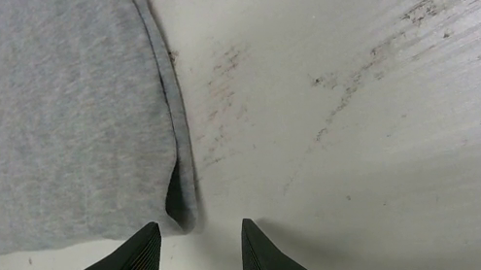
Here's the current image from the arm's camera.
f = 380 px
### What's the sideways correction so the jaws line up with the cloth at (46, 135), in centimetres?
left by 9.8 cm

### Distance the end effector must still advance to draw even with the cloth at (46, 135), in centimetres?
9.3 cm

